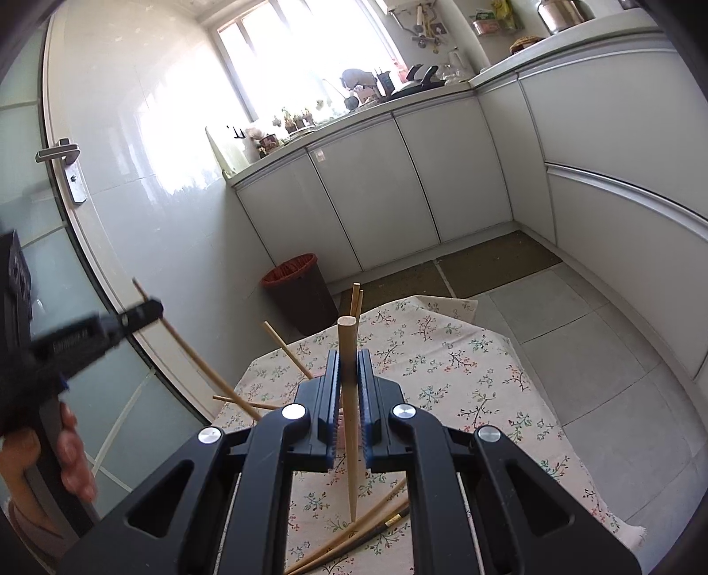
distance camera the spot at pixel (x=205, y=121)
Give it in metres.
Maybe 1.010 metres.
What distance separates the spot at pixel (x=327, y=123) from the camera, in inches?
The depth is 57.3 inches.
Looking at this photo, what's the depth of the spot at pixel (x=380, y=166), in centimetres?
107.1 centimetres, roughly.
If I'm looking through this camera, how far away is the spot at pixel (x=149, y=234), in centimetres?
It's about 63.0 centimetres away.
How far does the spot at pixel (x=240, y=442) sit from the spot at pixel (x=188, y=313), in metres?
About 0.787 metres, straight-line.
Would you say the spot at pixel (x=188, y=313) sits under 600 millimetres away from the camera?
No
